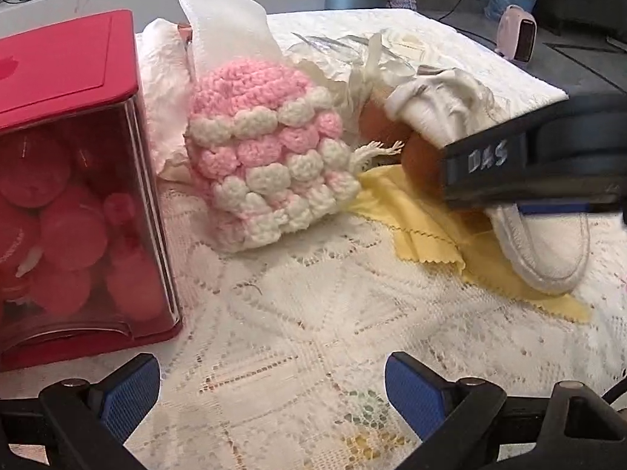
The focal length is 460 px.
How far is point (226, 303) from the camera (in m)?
0.214
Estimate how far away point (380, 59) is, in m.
0.301
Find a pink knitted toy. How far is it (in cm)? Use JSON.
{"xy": [268, 152], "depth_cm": 21.6}
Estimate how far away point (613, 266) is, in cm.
22.7
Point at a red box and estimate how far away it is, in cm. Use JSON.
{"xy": [2, 188], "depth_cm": 13.1}
